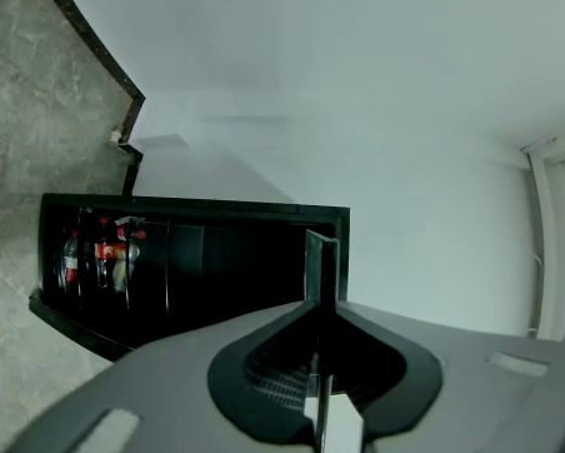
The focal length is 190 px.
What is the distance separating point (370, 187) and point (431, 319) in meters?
0.74

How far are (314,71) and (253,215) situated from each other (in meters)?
0.65

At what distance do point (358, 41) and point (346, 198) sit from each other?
0.61m

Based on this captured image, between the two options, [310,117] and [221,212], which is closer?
[221,212]

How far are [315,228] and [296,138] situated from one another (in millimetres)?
562

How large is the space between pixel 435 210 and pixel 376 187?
1.152ft

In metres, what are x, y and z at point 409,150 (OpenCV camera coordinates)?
(0.625, -0.383, 0.759)

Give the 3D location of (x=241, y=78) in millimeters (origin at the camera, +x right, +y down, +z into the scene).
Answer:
(-200, -617, 679)

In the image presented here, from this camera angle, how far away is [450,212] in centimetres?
73.3

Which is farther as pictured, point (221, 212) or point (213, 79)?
point (213, 79)

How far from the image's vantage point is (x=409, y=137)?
753mm

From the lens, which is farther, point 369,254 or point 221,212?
point 369,254

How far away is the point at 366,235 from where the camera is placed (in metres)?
0.76

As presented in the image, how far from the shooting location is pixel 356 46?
0.46 m

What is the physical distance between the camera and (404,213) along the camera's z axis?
75.1 centimetres

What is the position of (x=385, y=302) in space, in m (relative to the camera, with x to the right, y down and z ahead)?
(0.443, 0.349, 0.728)

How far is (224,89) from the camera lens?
0.75 meters

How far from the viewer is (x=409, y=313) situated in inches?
28.12

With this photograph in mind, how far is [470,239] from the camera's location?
716 millimetres

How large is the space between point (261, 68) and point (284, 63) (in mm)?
95

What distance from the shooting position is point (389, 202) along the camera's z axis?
2.487ft
